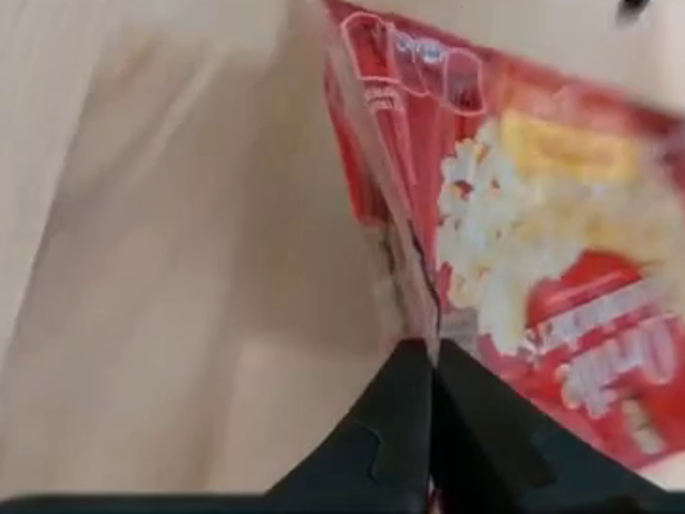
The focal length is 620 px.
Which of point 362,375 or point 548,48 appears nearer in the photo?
point 362,375

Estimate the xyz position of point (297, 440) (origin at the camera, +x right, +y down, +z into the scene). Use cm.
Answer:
(-1.1, 4.5, 15.1)

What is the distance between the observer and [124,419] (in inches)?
5.61

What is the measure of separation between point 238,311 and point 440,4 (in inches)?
4.79

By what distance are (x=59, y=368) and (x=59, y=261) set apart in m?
0.03

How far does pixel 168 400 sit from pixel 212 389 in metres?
0.01

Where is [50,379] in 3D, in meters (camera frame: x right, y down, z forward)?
(-0.065, 0.027, 0.141)

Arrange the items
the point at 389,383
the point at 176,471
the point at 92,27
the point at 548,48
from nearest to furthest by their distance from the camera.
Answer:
the point at 389,383
the point at 176,471
the point at 92,27
the point at 548,48

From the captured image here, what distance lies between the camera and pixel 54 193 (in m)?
0.15

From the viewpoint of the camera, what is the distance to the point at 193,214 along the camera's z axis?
0.16 m

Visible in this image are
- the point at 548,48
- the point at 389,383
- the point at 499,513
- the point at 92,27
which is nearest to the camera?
the point at 499,513

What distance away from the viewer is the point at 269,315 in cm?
15.8

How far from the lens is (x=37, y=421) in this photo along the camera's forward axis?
138mm

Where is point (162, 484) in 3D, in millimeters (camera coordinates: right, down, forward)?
(-40, 51, 141)

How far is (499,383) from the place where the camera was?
0.279 ft

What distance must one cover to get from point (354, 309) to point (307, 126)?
0.177 ft

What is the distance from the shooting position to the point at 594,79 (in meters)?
0.21

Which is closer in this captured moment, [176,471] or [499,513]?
[499,513]

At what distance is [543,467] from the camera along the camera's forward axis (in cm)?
6.2

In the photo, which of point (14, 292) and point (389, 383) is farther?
point (14, 292)

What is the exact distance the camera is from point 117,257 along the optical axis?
0.15 metres

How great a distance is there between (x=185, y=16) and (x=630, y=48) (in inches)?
6.23
